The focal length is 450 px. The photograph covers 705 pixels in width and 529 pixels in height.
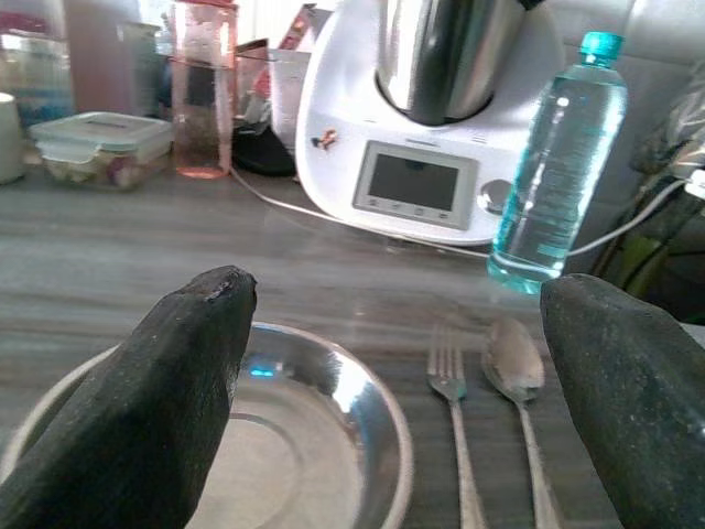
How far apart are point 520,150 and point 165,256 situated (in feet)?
1.267

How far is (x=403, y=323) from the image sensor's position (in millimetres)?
349

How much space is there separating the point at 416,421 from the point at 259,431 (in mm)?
89

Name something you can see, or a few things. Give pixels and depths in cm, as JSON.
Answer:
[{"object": "plate", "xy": [331, 418], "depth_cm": 23.0}]

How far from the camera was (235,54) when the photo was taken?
571 mm

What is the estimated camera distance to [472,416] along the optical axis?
0.266 metres

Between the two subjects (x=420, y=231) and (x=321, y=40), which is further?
(x=321, y=40)

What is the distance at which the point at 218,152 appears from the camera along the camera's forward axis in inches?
23.95

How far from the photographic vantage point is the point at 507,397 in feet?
0.935

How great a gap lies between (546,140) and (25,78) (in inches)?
22.93

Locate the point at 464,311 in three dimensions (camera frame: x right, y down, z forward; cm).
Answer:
(9.5, 4.6, 38.1)

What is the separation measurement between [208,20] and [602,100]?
43.5 centimetres

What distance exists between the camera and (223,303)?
81 millimetres

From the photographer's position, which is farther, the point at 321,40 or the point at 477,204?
the point at 321,40

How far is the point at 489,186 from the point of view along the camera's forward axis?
0.477m

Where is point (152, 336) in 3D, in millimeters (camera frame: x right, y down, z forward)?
(-30, 12, 68)

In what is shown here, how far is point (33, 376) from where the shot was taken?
0.243 metres

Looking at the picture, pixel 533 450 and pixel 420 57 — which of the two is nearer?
pixel 533 450
